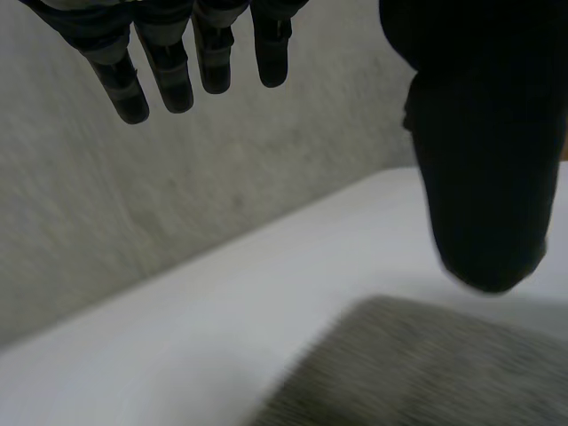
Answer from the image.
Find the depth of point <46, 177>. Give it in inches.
21.2 inches or so.
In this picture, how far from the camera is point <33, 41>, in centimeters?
51.6 centimeters.
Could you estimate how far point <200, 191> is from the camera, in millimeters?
Its depth is about 676 millimeters.
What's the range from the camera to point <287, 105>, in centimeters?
I'd estimate 76.8 centimeters.
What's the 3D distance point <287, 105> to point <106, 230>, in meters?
Somewhere around 0.448 meters.
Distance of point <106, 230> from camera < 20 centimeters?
No
